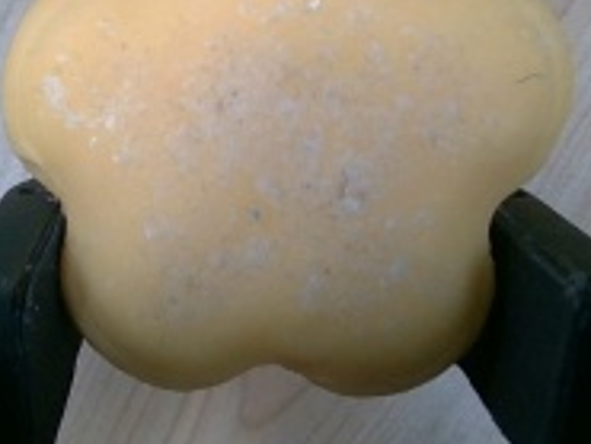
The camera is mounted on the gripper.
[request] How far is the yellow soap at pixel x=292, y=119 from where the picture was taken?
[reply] roughly 6.4 cm
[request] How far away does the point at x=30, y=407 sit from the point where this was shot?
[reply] roughly 6.7 cm
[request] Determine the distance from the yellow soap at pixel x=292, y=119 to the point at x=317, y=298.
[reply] roughly 1.8 cm
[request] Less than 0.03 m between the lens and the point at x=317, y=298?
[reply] no
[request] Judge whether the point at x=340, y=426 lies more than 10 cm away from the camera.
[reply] yes
